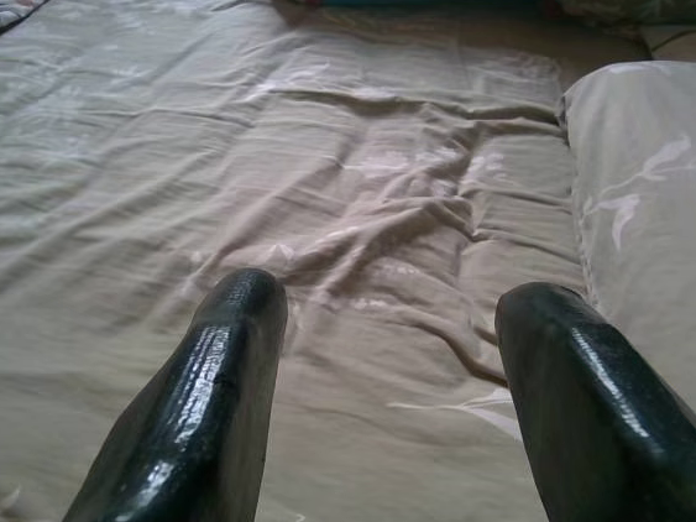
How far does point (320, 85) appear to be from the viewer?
711mm

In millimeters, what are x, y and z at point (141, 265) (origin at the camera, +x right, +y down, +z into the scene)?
(-195, 4, 473)

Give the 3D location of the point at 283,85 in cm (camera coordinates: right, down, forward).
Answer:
(-9.1, -24.6, 70.8)

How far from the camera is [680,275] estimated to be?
35.1cm

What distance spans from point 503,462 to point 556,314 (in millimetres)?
313

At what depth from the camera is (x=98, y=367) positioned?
15.79 inches

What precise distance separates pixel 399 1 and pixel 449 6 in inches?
3.59

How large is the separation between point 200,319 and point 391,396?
0.333 metres

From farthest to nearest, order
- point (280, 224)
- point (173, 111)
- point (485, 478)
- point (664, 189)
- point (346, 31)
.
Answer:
point (346, 31) > point (173, 111) > point (280, 224) > point (664, 189) > point (485, 478)

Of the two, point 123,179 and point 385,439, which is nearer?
point 385,439

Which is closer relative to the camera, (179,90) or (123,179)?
(123,179)

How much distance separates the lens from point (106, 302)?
44.5 centimetres

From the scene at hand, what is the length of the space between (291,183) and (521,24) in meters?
0.544

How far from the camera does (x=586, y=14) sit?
810mm

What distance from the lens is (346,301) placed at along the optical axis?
0.455 m

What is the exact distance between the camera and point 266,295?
0.093m

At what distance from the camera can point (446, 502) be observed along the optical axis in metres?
0.334

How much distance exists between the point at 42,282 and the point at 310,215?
26.0 centimetres

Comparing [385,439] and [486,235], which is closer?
[385,439]

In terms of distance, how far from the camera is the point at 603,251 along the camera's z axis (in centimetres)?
43.7

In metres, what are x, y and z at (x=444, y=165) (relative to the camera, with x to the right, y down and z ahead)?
(0.116, -0.115, 0.603)

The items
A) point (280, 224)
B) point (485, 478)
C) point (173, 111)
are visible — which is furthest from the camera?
point (173, 111)

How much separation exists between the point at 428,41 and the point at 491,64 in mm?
114
